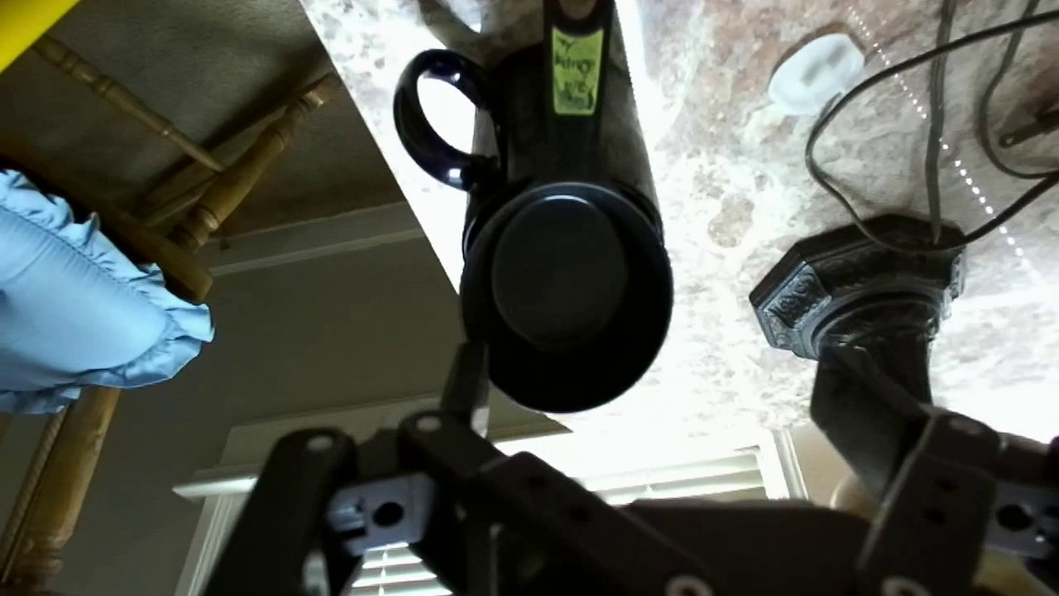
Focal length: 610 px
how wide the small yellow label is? 1.6 cm.
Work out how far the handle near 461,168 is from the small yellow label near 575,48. 6.1 cm.
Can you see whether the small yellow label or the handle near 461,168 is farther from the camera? The handle.
